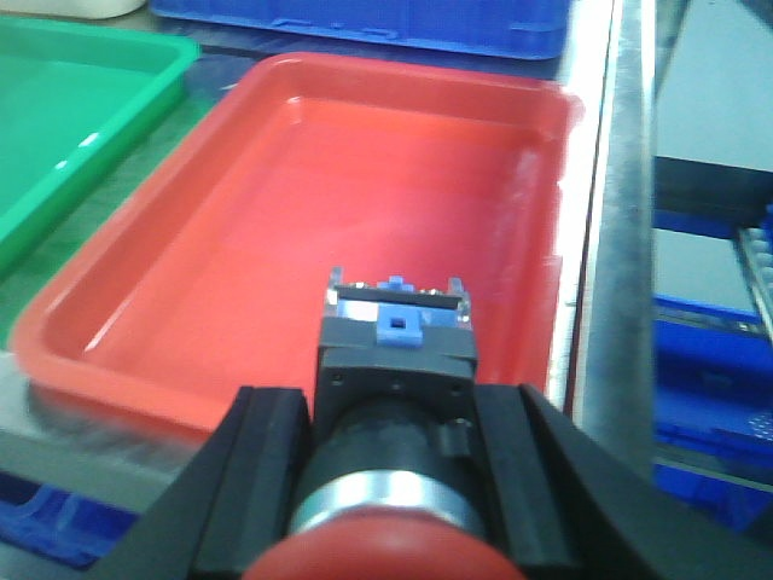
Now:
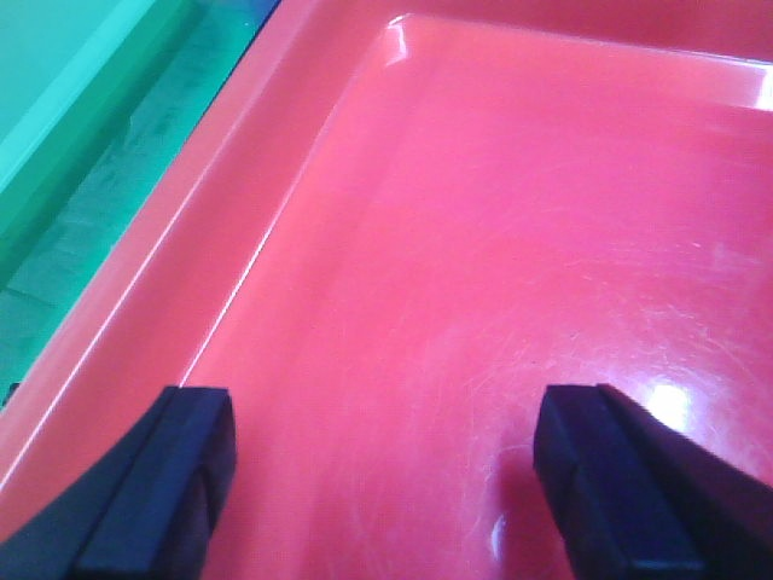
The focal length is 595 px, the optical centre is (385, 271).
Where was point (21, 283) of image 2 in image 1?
[87, 189]
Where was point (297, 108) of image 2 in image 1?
[234, 116]
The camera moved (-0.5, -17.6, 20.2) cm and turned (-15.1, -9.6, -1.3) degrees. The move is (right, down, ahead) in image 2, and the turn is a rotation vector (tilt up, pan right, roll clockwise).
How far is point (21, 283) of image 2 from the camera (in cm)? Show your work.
Match in image 1: (87, 189)
Lens distortion: small
Without the rotation = (87, 189) rotated by (15.1, 9.6, 1.3) degrees = (190, 25)
Parallax in y = 25 − 283 = -258 px
Pixels from centre = 25 − 271 = -246 px
Depth = (focal length × move down − pixels from centre × move ahead) / parallax = (595 × (-17.6) − (-246) × 20.2) / (-258) = (-10472 − (-4969.2)) / (-258) = -5502.8 / (-258) = 21.3 cm
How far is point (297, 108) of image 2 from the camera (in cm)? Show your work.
Match in image 1: (234, 116)
Lens distortion: small
Without the rotation = (234, 116) rotated by (15.1, 9.6, 1.3) degrees = (332, -64)
Parallax in y = -64 − 108 = -172 px
Pixels from centre = -64 − 271 = -335 px
Depth = (focal length × move down − pixels from centre × move ahead) / parallax = (595 × (-17.6) − (-335) × 20.2) / (-172) = (-10472 − (-6767)) / (-172) = -3705 / (-172) = 21.5 cm
